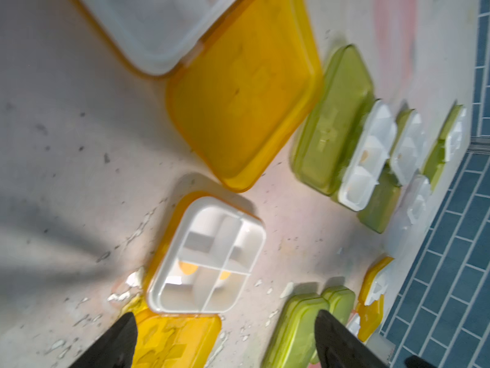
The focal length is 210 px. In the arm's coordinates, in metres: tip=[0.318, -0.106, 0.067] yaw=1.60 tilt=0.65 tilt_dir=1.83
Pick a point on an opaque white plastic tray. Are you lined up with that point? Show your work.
Opaque white plastic tray: at (198, 281)
Where the gripper would land if lowered vertically: (183, 264)
Gap right in the image ≈ 0.010 m
Gap up in the image ≈ -0.016 m
Image right, in the arm's axes = (cos(yaw), sin(yaw)) = (cos(1.60), sin(1.60)) = (-0.029, 1.000)
Image up, in the arm's axes = (-sin(yaw), cos(yaw)) = (-1.000, -0.029)
Move = gap right · image right + gap up · image up = 0.010 · (-0.029, 1.000) + (-0.016) · (-1.000, -0.029) = (0.016, 0.010) m
Goal = tip + move = (0.318, -0.106) + (0.016, 0.010) = (0.334, -0.096) m
Length of the move = √(0.016² + 0.010²) = 0.019 m
Lined up (within 0.02 m)? 0.019 < 0.02, so yes
